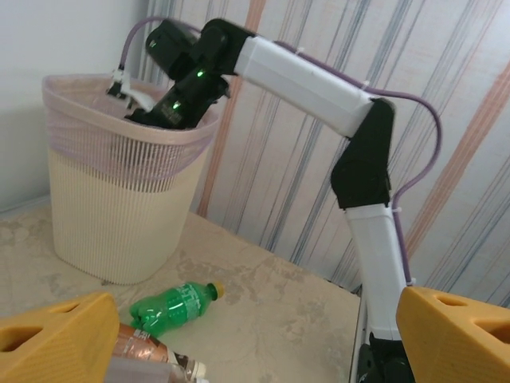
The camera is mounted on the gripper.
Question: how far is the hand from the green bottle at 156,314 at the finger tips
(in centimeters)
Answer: 42

